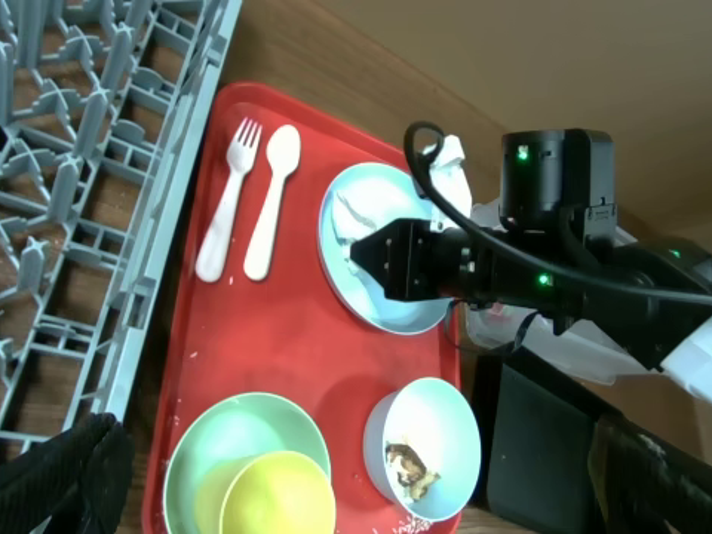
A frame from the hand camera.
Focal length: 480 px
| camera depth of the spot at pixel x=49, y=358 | 308 millimeters |
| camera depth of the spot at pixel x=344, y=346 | 448 millimeters |
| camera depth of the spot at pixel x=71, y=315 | 326 millimeters |
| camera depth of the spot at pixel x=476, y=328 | 550 millimeters |
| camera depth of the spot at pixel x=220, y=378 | 372 millimeters |
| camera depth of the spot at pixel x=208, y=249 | 389 millimeters |
